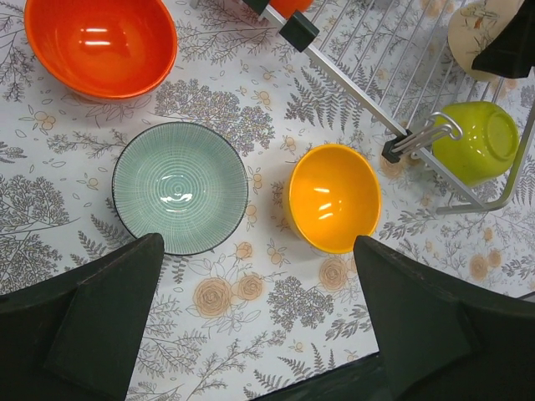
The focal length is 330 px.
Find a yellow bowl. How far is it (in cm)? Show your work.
Position in the image: (331, 200)
Edges: (311, 244), (358, 153)
Span in pixels = sqrt((358 - 311)^2 + (244 - 153)^2) = 102 px
Physical span ≈ 10.8 cm
Depth = focal length * physical span / span in pixels = 330 * 10.8 / 102 = 34.9 cm
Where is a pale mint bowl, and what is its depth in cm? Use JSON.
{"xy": [179, 185], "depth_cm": 31.4}
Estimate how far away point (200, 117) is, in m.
0.343
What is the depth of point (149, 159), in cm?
29.4
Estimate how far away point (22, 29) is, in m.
0.288
